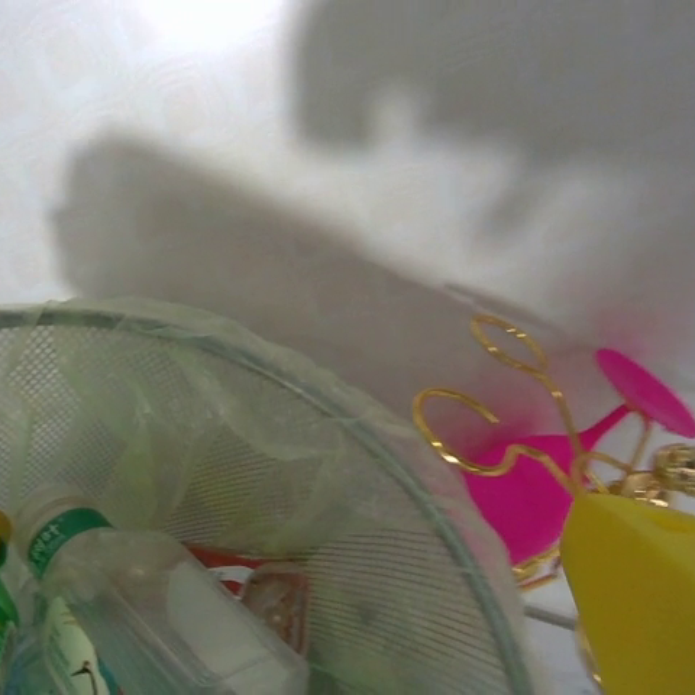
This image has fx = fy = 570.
gripper line to the bottle seen at x=165, y=629, vertical (wrist cam) = 12 centimeters down.
axial distance tip to the bottle seen at x=165, y=629 = 6 centimeters.
sideways offset of the bottle seen at x=165, y=629 from fingertips = 4 centimeters to the left.
